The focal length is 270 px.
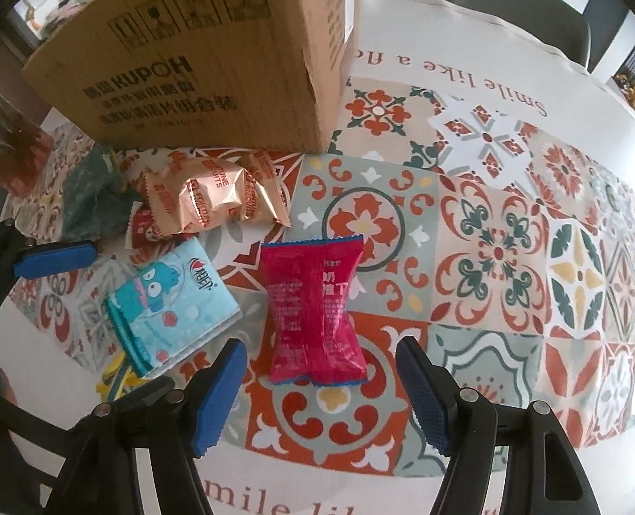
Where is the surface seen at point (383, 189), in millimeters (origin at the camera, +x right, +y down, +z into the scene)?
(42, -44, 166)

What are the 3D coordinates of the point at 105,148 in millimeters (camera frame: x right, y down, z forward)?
(-197, -105, 179)

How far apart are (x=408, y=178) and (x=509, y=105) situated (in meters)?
0.159

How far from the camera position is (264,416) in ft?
0.453

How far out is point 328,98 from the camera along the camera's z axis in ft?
0.448

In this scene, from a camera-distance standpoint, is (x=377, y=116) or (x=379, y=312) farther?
(x=377, y=116)

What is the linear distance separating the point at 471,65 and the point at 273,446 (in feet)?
1.239

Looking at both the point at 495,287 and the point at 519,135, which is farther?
the point at 519,135

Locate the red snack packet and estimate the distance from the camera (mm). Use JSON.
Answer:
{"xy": [314, 313], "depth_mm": 126}

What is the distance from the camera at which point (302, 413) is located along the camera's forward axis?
137 mm

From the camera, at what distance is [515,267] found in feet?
0.478

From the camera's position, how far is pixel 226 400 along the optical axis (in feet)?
0.282

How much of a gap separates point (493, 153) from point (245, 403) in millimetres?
251

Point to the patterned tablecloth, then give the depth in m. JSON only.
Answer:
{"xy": [513, 241], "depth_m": 0.150}

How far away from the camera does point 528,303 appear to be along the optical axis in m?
0.139

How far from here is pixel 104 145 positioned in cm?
19.0

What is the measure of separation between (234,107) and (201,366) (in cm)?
15.7

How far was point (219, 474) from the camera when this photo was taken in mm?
128

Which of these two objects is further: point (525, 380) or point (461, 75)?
point (461, 75)
